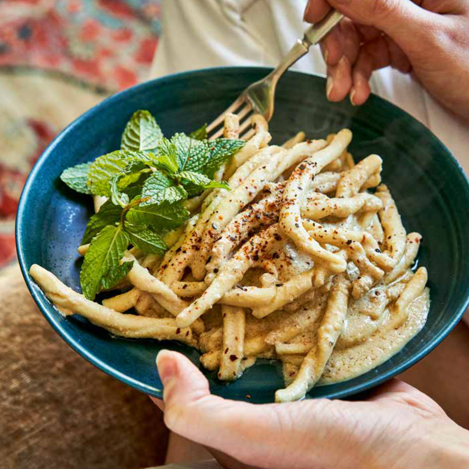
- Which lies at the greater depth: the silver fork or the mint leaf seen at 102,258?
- The silver fork.
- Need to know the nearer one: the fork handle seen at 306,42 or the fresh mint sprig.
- The fresh mint sprig.
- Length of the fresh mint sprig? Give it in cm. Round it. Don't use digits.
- Ten centimetres.
